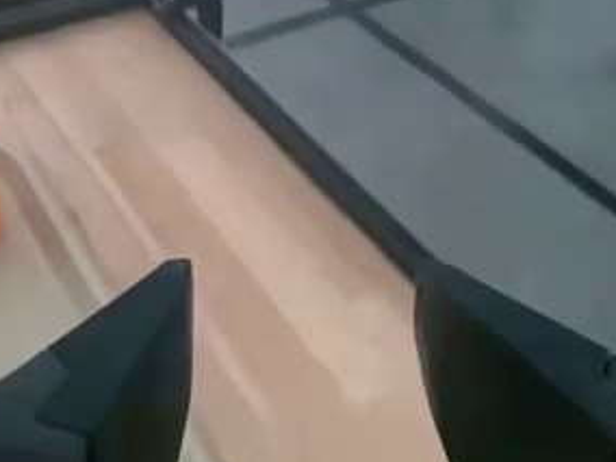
<question>I'm checking: the surface at (x=549, y=53) further than 4 metres from the camera? Return a boolean.</question>
<answer>False</answer>
<question>distance from camera to the surface at (x=452, y=222)? Use a full sentence.</question>
<answer>The camera is separated from the surface at (x=452, y=222) by 1.92 metres.</answer>
<question>How far is the surface at (x=313, y=109) from where the picture was taken? Use a full sentence.</question>
<answer>The surface at (x=313, y=109) sits 2.16 metres from the camera.</answer>
<question>I'd like to know the distance between the surface at (x=246, y=454) and the surface at (x=159, y=24). Use a full sentence.</question>
<answer>The surface at (x=246, y=454) and the surface at (x=159, y=24) sit about 0.49 metres from each other.</answer>
